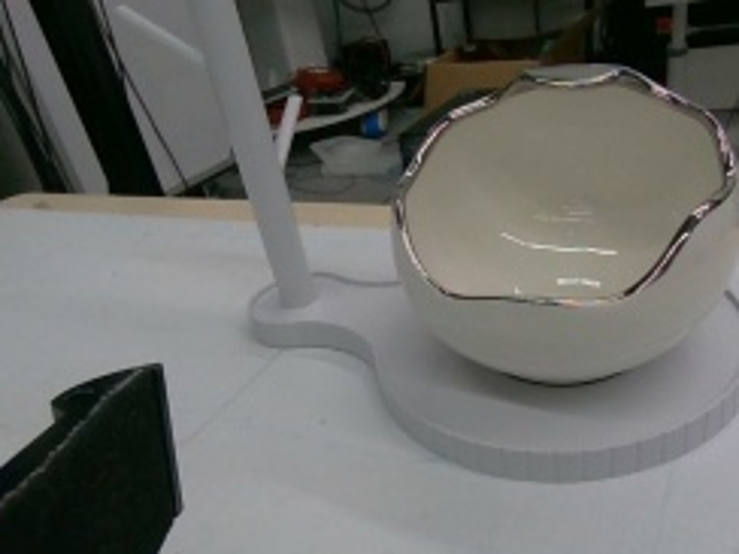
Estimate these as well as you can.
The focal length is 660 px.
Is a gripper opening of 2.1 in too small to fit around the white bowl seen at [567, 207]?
yes
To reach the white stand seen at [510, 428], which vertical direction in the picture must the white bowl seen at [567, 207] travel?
down
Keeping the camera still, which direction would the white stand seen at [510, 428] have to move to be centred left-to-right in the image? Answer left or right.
left
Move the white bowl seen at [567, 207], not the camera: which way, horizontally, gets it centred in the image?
left
